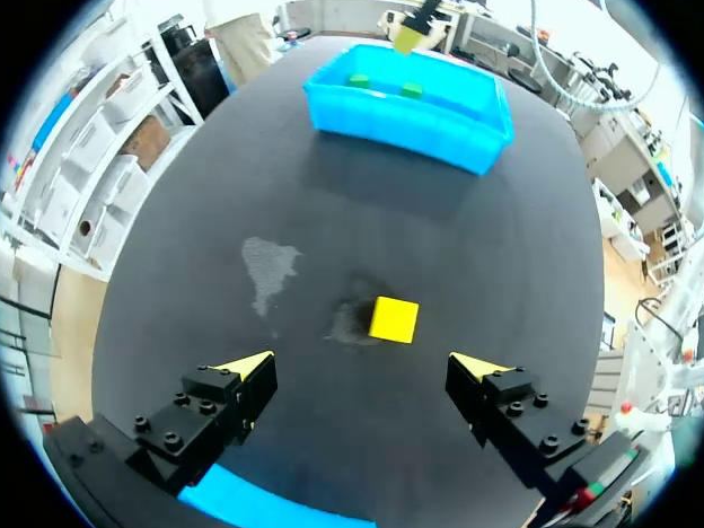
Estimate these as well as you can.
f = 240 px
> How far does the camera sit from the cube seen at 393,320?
roughly 16.6 cm
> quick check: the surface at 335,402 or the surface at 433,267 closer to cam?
the surface at 335,402
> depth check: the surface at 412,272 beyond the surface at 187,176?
no
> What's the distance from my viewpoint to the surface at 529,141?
roughly 27.9 cm
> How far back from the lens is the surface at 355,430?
roughly 16.7 cm
